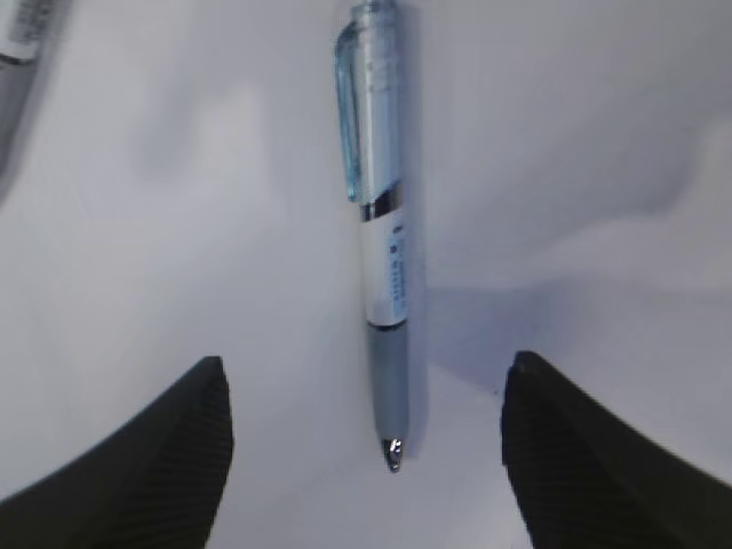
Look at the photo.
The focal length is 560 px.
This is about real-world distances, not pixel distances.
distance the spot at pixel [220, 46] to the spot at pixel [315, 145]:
0.035 metres.
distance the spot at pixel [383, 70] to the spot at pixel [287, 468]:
0.137 metres.
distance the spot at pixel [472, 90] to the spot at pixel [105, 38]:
0.097 metres.
